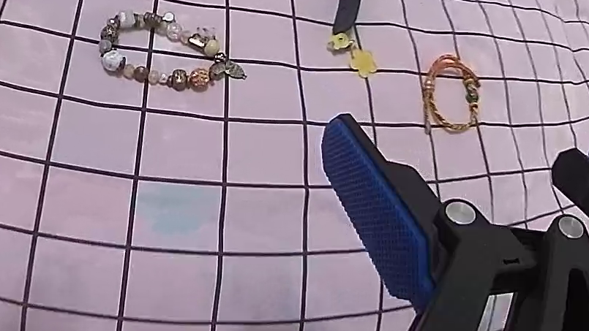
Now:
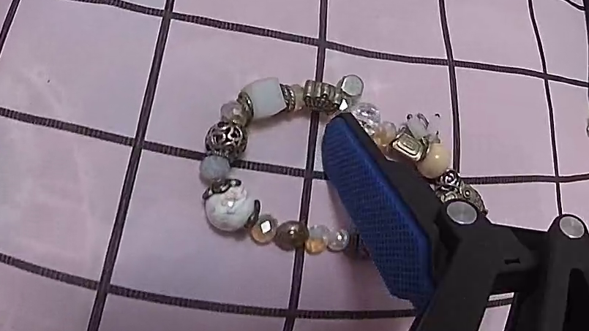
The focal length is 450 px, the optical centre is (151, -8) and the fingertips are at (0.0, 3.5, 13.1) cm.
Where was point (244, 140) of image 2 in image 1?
[116, 35]
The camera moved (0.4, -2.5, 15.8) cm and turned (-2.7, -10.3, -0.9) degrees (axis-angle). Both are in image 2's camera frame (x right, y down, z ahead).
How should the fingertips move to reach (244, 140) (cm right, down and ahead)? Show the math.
Match in image 1: (116, 35)
Lens distortion: small
With the camera's turn undone = (116, 35) rotated by (2.7, 10.3, 0.9) degrees = (197, 14)
Shift in y = 14 - 140 = -126 px
Pixels from centre = 14 - (-8) = 22 px
Depth = (focal length · move down - pixels from centre · move ahead) / shift = (450 · (-2.5) - 22 · 15.8) / (-126) = (-1125 - 347.6) / (-126) = -1472.6 / (-126) = 11.7 cm
Right of the camera ≈ 2.6 cm
Down from the camera ≈ 4.0 cm
Offset = (right, down, depth) - fingertips = (2.6, 4.0, 11.7) - (0.0, 3.5, 13.1) = (2.6, 0.5, -1.4) cm
Between the fingers? maybe
